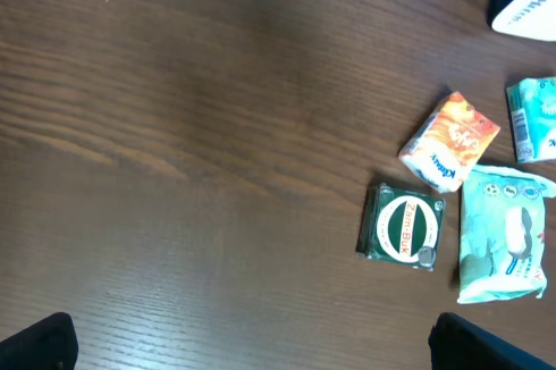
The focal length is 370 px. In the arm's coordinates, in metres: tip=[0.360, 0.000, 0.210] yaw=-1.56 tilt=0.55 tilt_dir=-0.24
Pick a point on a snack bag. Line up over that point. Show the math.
Snack bag: pixel (503, 192)
Going straight down, the gripper lands at: (208, 263)
Gap right in the picture ~ 0.251 m
Gap up in the picture ~ 0.063 m
Picture right, in the arm's axes = (cos(yaw), sin(yaw)) = (cos(-1.56), sin(-1.56)) = (0.011, -1.000)
Picture up, in the arm's axes = (-sin(yaw), cos(yaw)) = (1.000, 0.011)
Move = gap right * picture right + gap up * picture up = 0.251 * (0.011, -1.000) + 0.063 * (1.000, 0.011) = (0.066, -0.250) m
Target = tip + move = (0.360, 0.000) + (0.066, -0.250) = (0.426, -0.250) m
Length of the move = sqrt(0.066**2 + (-0.250)**2) = 0.259 m
Already lined up (within 0.02 m)? 0.259 >= 0.02, so no
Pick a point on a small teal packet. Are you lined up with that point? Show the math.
Small teal packet: pixel (546, 98)
Going straight down, the gripper lands at: (208, 263)
Gap right in the picture ~ 0.299 m
Gap up in the picture ~ 0.150 m
Picture right, in the arm's axes = (cos(yaw), sin(yaw)) = (cos(-1.56), sin(-1.56)) = (0.011, -1.000)
Picture up, in the arm's axes = (-sin(yaw), cos(yaw)) = (1.000, 0.011)
Move = gap right * picture right + gap up * picture up = 0.299 * (0.011, -1.000) + 0.150 * (1.000, 0.011) = (0.153, -0.297) m
Target = tip + move = (0.360, 0.000) + (0.153, -0.297) = (0.513, -0.297) m
Length of the move = sqrt(0.153**2 + (-0.297)**2) = 0.334 m
Lined up (within 0.02 m)? 0.334 >= 0.02, so no
